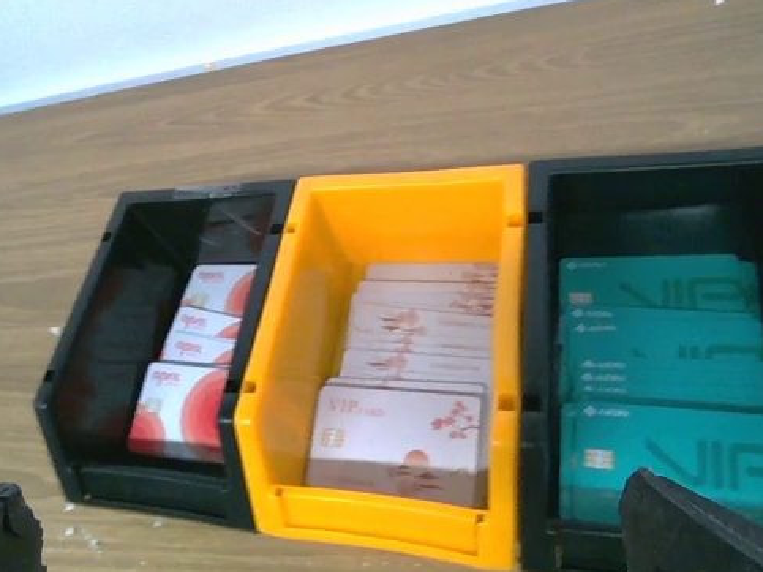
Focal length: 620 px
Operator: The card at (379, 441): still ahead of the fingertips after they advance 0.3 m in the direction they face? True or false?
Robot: False
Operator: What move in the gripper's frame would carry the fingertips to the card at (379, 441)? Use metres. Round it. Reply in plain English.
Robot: In the gripper frame, the offset from the fingertips to the card at (379, 441) is 0.03 m right, 0.13 m down and 0.18 m forward.
